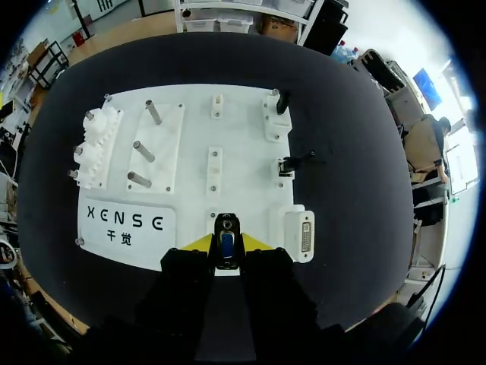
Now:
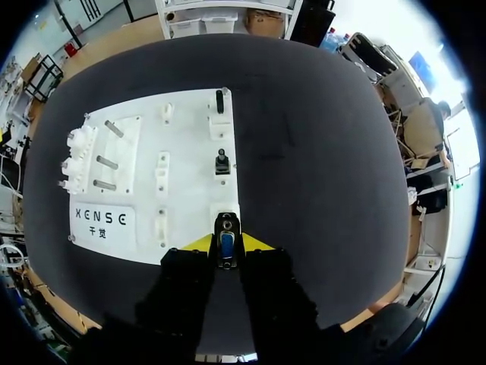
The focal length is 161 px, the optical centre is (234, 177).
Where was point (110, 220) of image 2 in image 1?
[139, 224]
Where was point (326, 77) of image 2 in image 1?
[352, 92]
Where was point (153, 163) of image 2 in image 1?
[201, 158]
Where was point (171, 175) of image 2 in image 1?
[224, 173]
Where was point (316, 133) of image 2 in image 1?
[350, 144]
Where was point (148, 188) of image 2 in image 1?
[194, 188]
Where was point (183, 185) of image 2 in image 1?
[239, 186]
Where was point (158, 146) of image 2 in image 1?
[206, 140]
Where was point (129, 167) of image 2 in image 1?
[170, 161]
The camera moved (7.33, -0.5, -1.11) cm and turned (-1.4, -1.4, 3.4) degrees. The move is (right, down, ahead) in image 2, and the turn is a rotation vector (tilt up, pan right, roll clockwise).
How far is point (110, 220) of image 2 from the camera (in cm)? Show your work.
Match in image 1: (139, 224)
Lens distortion: too large to triangulate
Depth ~ 17.2 cm
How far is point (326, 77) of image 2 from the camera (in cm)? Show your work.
Match in image 1: (352, 92)
Lens distortion: too large to triangulate
Depth ~ 26.5 cm
